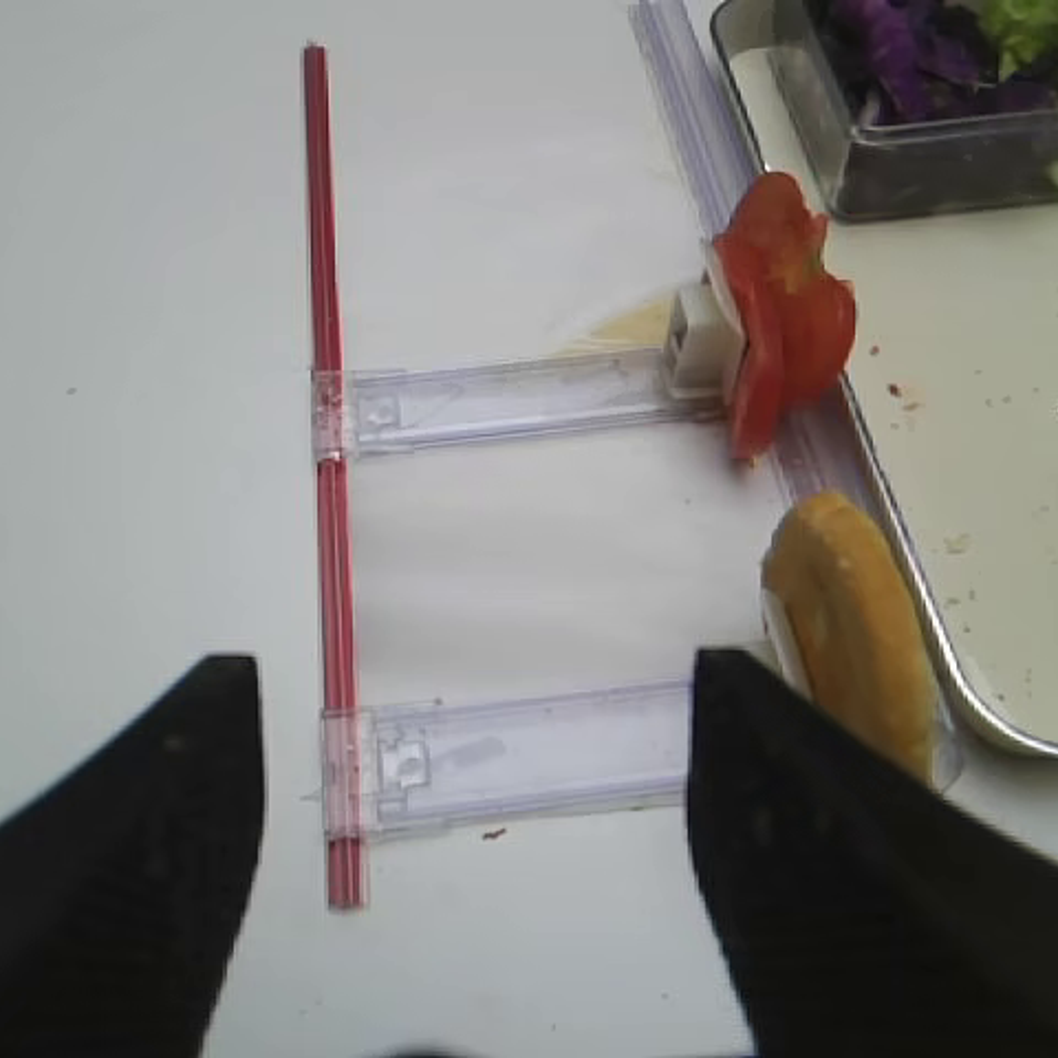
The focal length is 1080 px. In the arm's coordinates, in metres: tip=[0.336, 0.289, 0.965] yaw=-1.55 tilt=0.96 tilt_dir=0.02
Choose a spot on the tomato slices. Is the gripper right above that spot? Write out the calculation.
Tomato slices: pixel (781, 336)
Spot straight below the gripper: (469, 1004)
Error right in the image ≈ 0.104 m
Error up in the image ≈ 0.192 m
Image right, in the arm's axes = (cos(yaw), sin(yaw)) = (cos(-1.55), sin(-1.55)) = (0.021, -1.000)
Image up, in the arm's axes = (-sin(yaw), cos(yaw)) = (1.000, 0.021)
Move = error right × image right + error up × image up = 0.104 × (0.021, -1.000) + 0.192 × (1.000, 0.021) = (0.194, -0.100) m
Goal = tip + move = (0.336, 0.289) + (0.194, -0.100) = (0.530, 0.189) m
Distance to move = √(0.194² + (-0.100)²) = 0.218 m
Lined up (within 0.02 m)? 0.218 ≥ 0.02, so no
